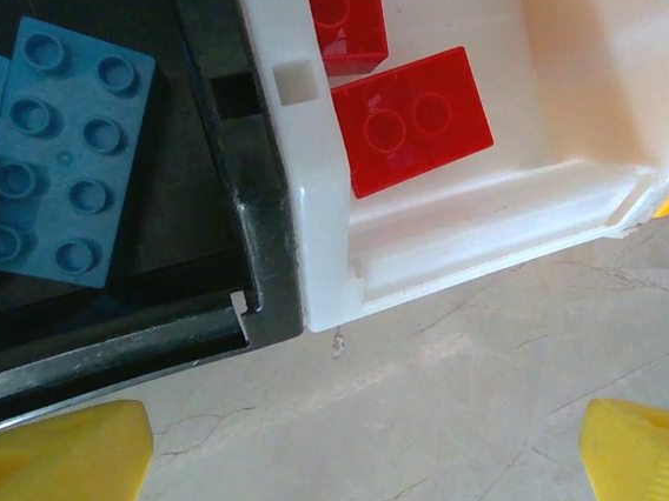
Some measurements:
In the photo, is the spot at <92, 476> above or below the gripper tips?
Below.
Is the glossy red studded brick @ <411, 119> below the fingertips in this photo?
No.
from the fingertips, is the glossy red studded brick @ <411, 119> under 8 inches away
Yes.
